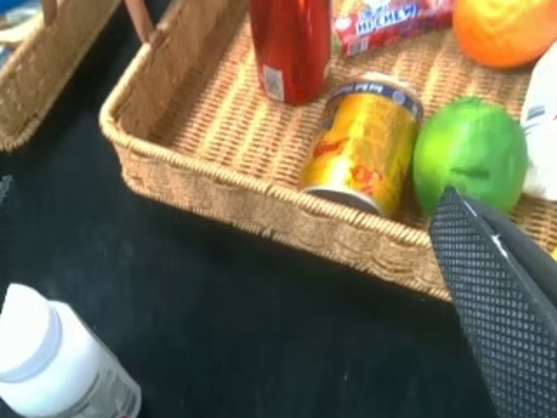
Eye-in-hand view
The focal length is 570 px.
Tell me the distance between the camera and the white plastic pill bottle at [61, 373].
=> 24.1 centimetres
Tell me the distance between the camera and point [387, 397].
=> 35.1 centimetres
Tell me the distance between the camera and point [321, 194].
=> 36.3 centimetres
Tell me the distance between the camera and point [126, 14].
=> 52.6 centimetres
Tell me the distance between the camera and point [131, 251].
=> 40.3 centimetres
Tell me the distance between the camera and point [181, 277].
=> 39.2 centimetres
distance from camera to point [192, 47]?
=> 46.9 centimetres
